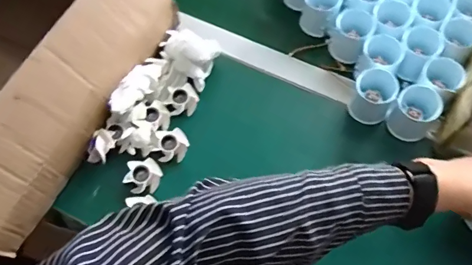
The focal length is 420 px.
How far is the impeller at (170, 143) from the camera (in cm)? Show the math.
Edge pixels: (151, 151), (187, 151)
Physical size ≈ 4.6 cm
Size in the image = 187 − 151 = 36 px
Depth = focal length × physical size / size in the image = 420 × 4.6 / 36 = 53.7 cm
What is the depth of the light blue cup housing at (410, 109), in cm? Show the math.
Edge pixels: (430, 87), (398, 139)
Physical size ≈ 7.8 cm
Size in the image = √((430 − 398)² + (139 − 87)²) = 61 px
Depth = focal length × physical size / size in the image = 420 × 7.8 / 61 = 53.7 cm
